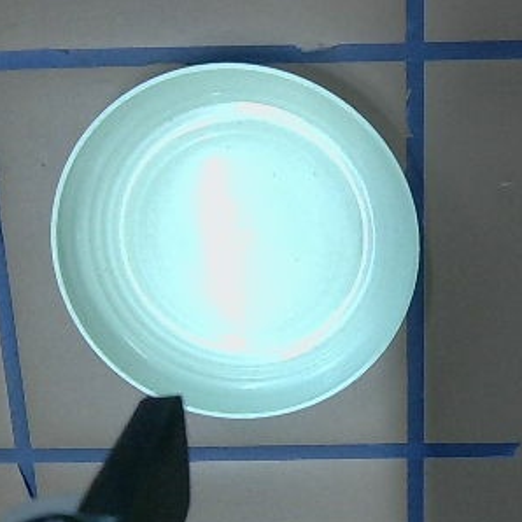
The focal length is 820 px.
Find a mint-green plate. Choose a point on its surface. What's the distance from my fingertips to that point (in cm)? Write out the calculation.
Where the fingertips would meet: pixel (430, 418), depth ≈ 15.9 cm
Mint-green plate: pixel (235, 239), depth ≈ 45.9 cm
Ahead = object depth - fingertip depth = 45.9 - 15.9 = 30.0 cm
Right of the fingertips ≈ -8.7 cm
Down from the fingertips ≈ -2.7 cm
Straight-line distance = sqrt(ahead^2 + right^2 + down^2) = sqrt(30.0^2 + (-8.7)^2 + (-2.7)^2) = 31.4 cm
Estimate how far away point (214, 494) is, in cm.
50.7
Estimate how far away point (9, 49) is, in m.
0.44
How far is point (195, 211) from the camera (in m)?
0.46
